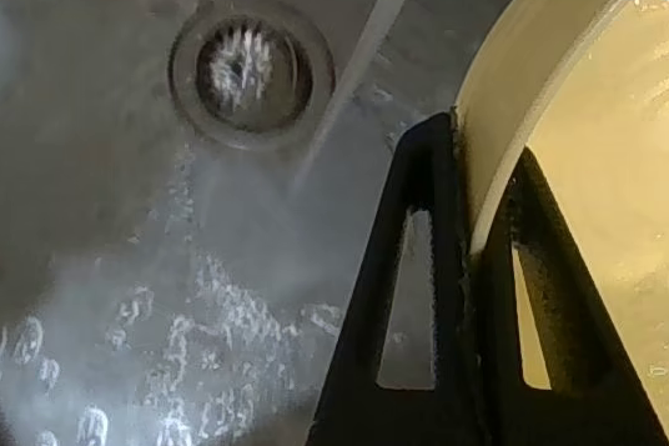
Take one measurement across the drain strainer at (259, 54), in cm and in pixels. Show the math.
Physical size ~ 11.1 cm
Edge pixels: (217, 139), (284, 6)
Apparent size = sqrt((284 - 217)**2 + (139 - 6)**2) = 149 px
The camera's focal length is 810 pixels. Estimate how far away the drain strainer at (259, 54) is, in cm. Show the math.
Depth = focal length * physical size / apparent size = 810 * 11.1 / 149 = 60.3 cm
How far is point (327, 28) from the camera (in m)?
0.61
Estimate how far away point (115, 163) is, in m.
0.54
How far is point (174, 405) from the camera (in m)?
0.53
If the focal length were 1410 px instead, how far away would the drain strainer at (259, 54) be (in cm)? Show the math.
Depth = focal length * physical size / apparent size = 1410 * 11.1 / 149 = 105.0 cm
